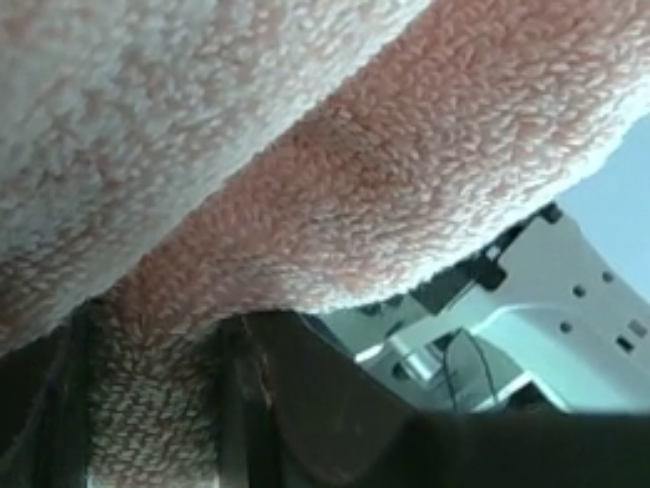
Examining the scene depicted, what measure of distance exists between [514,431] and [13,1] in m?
0.04

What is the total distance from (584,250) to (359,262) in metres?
0.39

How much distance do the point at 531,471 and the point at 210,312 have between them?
0.269 ft

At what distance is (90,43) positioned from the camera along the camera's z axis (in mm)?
71

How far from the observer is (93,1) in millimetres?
67

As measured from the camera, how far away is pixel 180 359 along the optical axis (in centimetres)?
11.8

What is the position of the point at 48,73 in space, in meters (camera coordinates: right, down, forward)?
(-0.020, -0.013, 0.070)

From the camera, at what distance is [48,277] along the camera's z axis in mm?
93

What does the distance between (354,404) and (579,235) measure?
0.43 m

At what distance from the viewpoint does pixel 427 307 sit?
19.78 inches

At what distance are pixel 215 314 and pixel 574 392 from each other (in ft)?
1.32

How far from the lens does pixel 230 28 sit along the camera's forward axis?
0.262 feet

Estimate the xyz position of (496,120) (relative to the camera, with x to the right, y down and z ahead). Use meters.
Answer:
(0.018, -0.013, 0.107)

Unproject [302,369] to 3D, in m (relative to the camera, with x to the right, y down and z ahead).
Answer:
(-0.002, 0.011, 0.091)

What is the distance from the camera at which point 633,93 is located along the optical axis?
0.350 feet

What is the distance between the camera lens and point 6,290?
0.09m

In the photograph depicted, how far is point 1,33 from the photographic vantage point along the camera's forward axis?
63 mm
